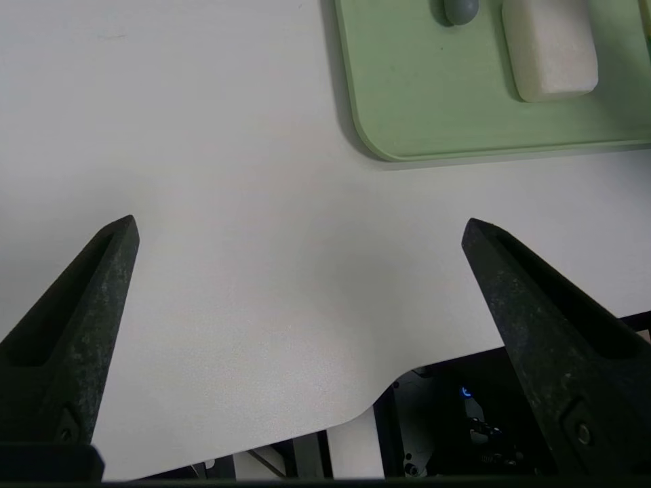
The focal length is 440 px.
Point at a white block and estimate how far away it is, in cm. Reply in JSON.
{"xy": [548, 26], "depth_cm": 32.2}
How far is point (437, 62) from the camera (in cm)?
32.4
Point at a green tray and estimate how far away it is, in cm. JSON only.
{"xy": [439, 107], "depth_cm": 32.1}
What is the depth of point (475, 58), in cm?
33.4
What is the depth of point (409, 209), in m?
0.310
